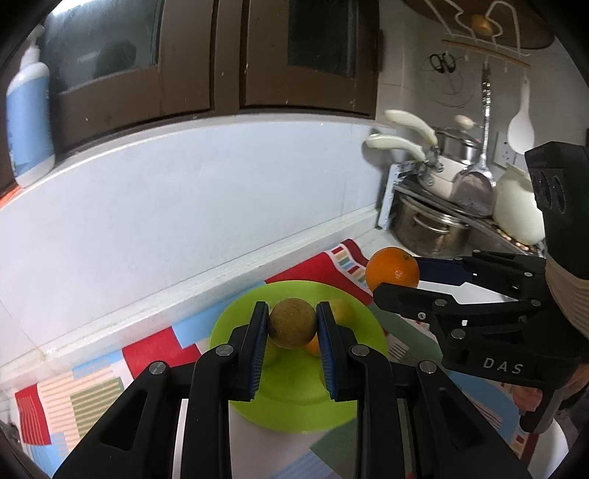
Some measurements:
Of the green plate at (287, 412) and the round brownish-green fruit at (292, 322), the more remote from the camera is the green plate.
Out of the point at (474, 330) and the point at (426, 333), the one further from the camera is the point at (426, 333).
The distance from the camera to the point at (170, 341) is 9.9 in.
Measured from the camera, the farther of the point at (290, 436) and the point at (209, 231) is the point at (209, 231).
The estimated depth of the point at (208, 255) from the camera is 11.4 in.
